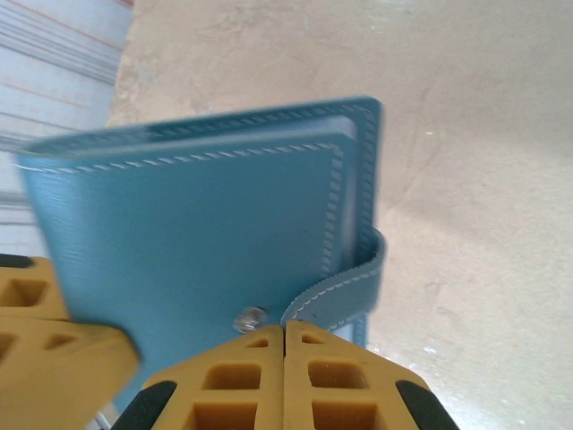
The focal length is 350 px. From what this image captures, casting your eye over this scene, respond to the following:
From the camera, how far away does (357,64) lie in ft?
0.773

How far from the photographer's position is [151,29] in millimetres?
382

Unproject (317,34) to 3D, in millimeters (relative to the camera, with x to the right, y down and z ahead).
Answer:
(24, -130, 256)

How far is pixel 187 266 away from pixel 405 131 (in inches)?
6.85

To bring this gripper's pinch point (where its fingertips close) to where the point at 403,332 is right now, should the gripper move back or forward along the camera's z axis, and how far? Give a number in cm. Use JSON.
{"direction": "forward", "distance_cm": 11.5}

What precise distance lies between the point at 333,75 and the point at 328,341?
0.210 metres

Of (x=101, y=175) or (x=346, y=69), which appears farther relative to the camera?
(x=346, y=69)

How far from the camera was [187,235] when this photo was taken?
8.0cm

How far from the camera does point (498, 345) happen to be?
181mm

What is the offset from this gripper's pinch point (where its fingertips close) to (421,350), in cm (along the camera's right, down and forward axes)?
(7.8, 4.6, 10.9)

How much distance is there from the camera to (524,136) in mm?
178

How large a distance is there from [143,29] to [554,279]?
43.5 cm

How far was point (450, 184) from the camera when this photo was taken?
0.650ft

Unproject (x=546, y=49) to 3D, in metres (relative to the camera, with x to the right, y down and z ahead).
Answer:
(0.131, -0.081, 0.175)

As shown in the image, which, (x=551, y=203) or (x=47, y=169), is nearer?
(x=47, y=169)

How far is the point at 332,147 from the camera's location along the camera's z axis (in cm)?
8.0

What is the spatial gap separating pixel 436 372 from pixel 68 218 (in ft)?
0.661

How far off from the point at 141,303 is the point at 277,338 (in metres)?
0.034

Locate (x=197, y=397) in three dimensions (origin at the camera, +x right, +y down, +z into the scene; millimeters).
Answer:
(-15, 31, 59)

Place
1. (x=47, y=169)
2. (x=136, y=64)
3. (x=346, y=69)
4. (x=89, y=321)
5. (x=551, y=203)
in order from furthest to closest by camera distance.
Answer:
(x=136, y=64) > (x=346, y=69) > (x=551, y=203) > (x=89, y=321) > (x=47, y=169)

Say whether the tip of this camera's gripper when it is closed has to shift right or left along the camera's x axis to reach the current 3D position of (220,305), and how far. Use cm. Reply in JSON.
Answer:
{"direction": "left", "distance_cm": 1.7}

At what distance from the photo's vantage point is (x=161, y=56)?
368 millimetres

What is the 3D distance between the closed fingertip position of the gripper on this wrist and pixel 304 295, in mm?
13

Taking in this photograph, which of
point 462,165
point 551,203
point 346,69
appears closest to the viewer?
point 551,203

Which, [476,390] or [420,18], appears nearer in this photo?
[476,390]

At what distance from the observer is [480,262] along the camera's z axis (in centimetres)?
18.7

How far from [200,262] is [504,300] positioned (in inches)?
6.60
